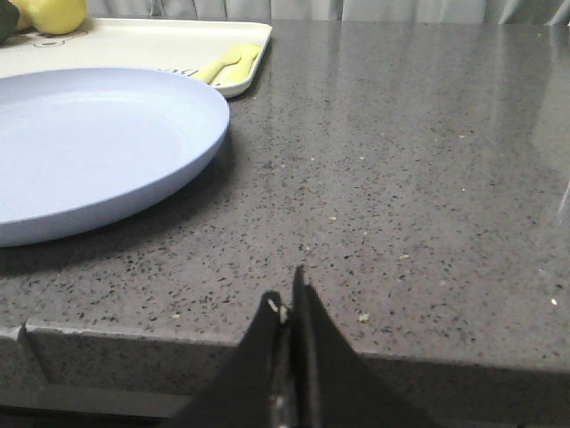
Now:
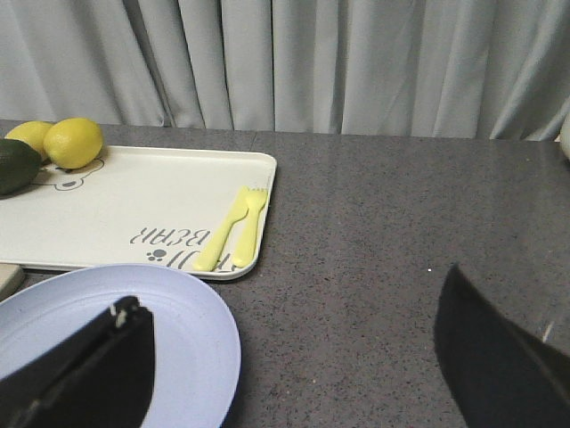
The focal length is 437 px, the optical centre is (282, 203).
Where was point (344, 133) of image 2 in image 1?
[344, 20]
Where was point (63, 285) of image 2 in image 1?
[34, 84]
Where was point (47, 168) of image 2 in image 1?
[27, 35]
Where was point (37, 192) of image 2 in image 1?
[14, 47]
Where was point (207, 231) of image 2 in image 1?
[196, 70]
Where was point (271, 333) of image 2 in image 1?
[265, 132]
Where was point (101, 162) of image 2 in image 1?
[85, 32]
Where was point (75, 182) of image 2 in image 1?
[56, 42]
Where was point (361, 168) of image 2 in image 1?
[363, 39]
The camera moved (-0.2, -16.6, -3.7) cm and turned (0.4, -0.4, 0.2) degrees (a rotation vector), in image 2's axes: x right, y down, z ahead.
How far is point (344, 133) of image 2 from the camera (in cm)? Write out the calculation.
Match in image 1: (344, 20)
Lens distortion: small
Corrected for the turn = (344, 20) rotated by (-0.4, 0.4, -0.2) degrees = (346, 23)
Parallax in y = 23 - 133 = -110 px
Pixels from centre = 23 - 203 = -180 px
Depth = (focal length · move down - pixels from centre · move ahead) / parallax = (437 · (-16.6) - (-180) · (-3.7)) / (-110) = (-7254.2 - 666) / (-110) = -7920.2 / (-110) = 72.0 cm
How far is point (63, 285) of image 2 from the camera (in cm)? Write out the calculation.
Match in image 1: (34, 84)
Lens distortion: small
Corrected for the turn = (34, 84) rotated by (-0.4, 0.4, -0.2) degrees = (38, 89)
Parallax in y = 89 - 285 = -196 px
Pixels from centre = 89 - 203 = -114 px
Depth = (focal length · move down - pixels from centre · move ahead) / parallax = (437 · (-16.6) - (-114) · (-3.7)) / (-196) = (-7254.2 - 421.8) / (-196) = -7676 / (-196) = 39.2 cm
